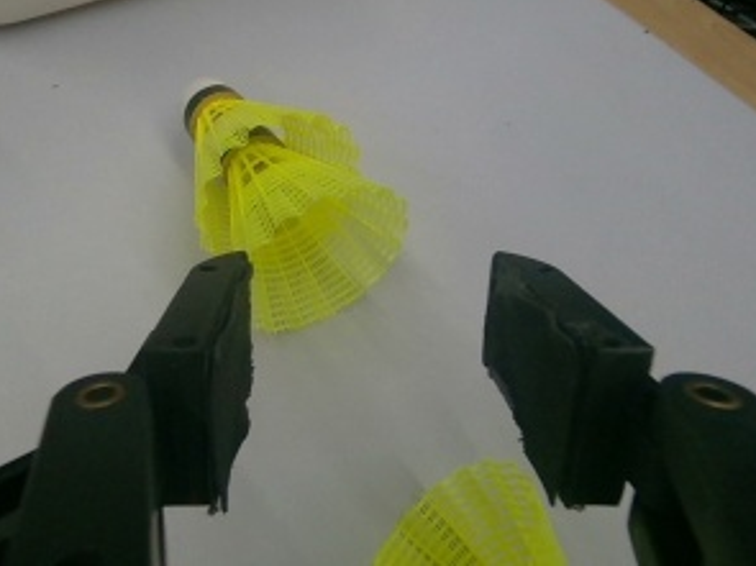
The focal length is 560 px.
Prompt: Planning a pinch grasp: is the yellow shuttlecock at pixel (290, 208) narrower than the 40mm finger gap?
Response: nope

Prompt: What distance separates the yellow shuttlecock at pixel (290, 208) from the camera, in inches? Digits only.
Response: 6.6

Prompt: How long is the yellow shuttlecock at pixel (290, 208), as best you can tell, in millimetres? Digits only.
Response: 99

